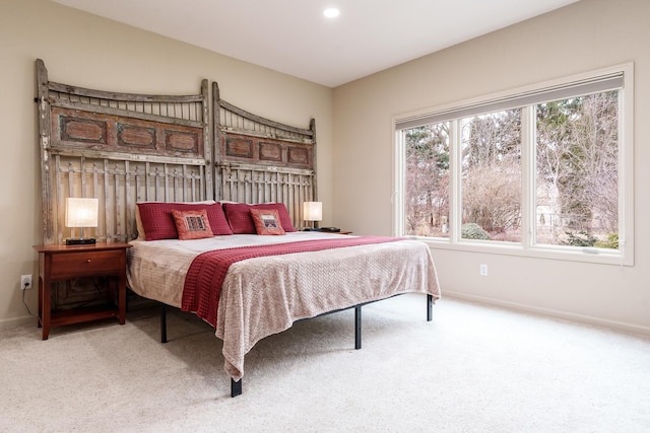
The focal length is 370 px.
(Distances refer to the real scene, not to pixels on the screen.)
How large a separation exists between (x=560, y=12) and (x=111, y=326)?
4.65 m

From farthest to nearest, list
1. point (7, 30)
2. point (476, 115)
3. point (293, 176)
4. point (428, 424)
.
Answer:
point (293, 176)
point (476, 115)
point (7, 30)
point (428, 424)

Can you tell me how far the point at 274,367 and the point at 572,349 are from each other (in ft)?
6.62

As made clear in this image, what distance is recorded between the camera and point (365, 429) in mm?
1606

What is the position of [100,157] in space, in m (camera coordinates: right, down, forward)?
(-2.00, -0.52, 3.29)

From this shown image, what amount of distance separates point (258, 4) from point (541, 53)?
256 centimetres

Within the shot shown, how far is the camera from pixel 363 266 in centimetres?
258

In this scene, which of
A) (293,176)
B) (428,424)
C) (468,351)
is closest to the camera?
(428,424)

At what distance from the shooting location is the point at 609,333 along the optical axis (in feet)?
9.41

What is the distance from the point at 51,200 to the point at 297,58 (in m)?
2.87

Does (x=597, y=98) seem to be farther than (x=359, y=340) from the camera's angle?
Yes

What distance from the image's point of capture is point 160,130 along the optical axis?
12.1 feet

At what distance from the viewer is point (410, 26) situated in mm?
3543

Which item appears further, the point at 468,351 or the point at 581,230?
the point at 581,230

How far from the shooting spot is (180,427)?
162 cm

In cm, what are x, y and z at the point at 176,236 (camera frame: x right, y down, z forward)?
(-132, 18, 328)

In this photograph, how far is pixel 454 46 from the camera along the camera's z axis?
3.97 meters

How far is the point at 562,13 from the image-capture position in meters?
3.21

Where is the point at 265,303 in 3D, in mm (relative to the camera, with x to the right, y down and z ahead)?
(-322, 473, 2004)

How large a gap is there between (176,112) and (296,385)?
120 inches

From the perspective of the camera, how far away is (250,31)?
364 cm

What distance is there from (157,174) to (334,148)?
255 centimetres

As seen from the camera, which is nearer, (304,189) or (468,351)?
(468,351)
